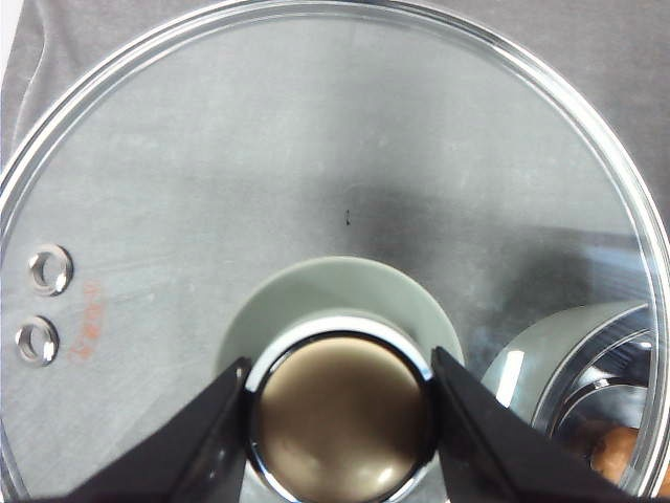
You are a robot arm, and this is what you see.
**I'd like to know the distance between the surface at [648, 143] and the surface at [210, 415].**
My estimate is 0.52 m.

**the surface at [304, 484] vs the surface at [648, 143], which is further away**
the surface at [648, 143]

**the surface at [65, 449] or the surface at [210, 415] nearer to camera**
The surface at [210, 415] is nearer.

**Checking: how far is the surface at [150, 452] from my camera right now?**
Estimated at 0.07 m.

**Let me know the depth of the surface at [252, 113].**
Around 0.48 m.

**Does the surface at [382, 125] fall at a range of less than 1 m from the camera? Return a boolean.**
true

**How much is the distance from the surface at [304, 484] to the surface at [65, 449]?**
Looks like 0.40 m.

